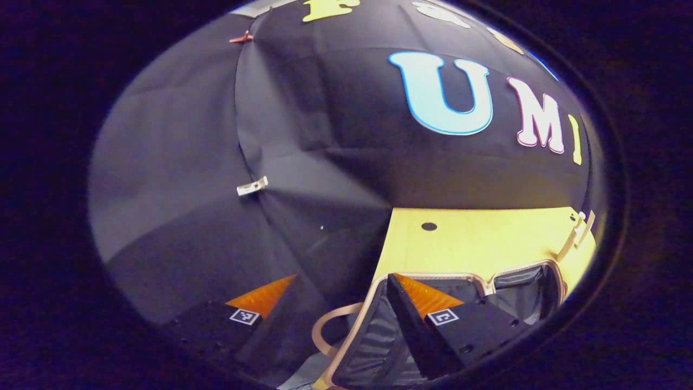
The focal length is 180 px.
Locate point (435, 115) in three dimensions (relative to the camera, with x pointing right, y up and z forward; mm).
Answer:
(231, 258, 386)

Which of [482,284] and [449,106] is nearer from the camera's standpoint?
[482,284]

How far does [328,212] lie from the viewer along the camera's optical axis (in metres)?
0.625

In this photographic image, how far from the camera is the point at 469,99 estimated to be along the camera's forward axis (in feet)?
1.053

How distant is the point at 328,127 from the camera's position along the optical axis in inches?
19.90

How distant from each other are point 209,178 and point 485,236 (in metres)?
0.822

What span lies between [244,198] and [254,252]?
6.72 inches

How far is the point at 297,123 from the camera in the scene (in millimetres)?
492

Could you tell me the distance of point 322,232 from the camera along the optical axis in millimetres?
632

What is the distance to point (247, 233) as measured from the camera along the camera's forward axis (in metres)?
0.406

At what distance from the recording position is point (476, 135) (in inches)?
14.92

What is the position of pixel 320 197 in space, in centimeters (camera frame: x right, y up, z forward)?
(-10.0, 0.3, 58.9)

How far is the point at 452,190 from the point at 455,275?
363 mm

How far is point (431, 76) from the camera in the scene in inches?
12.36

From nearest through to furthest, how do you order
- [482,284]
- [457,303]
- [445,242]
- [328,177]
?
[457,303] → [482,284] → [445,242] → [328,177]

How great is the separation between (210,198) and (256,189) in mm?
136

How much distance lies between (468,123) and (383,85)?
0.262m

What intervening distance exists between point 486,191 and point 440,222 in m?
0.221

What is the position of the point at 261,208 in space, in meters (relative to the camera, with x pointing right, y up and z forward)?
(-0.257, -0.031, 0.460)

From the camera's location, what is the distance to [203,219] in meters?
0.301

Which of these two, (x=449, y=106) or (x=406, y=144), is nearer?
(x=449, y=106)

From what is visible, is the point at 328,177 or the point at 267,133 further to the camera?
the point at 328,177

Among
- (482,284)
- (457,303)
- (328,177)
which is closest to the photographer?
(457,303)
